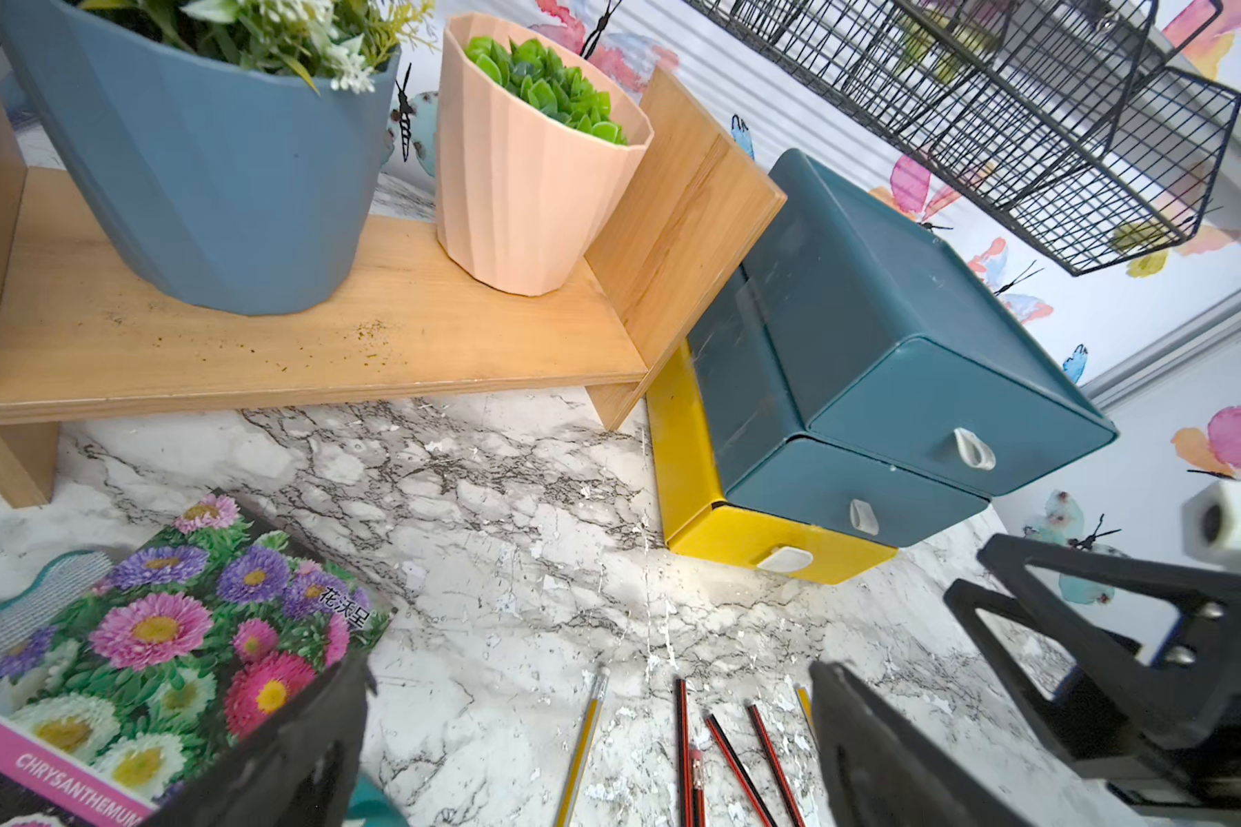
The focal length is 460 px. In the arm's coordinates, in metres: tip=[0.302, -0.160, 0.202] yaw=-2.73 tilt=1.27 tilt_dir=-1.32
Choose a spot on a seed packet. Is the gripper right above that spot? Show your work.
Seed packet: at (154, 644)
Where the gripper would land: (406, 803)
Error right in the image: about -0.120 m
Error up in the image: about 0.043 m
Image right, in the arm's axes = (cos(yaw), sin(yaw)) = (cos(-2.73), sin(-2.73)) = (-0.916, -0.400)
Image up, in the arm's axes = (-sin(yaw), cos(yaw)) = (0.400, -0.916)
Move = error right * image right + error up * image up = -0.120 * (-0.916, -0.400) + 0.043 * (0.400, -0.916) = (0.127, 0.009) m
Goal = tip + move = (0.302, -0.160) + (0.127, 0.009) = (0.429, -0.151) m
Distance to move = sqrt(0.127^2 + 0.009^2) = 0.127 m
Lined up (within 0.02 m)? 0.127 >= 0.02, so no
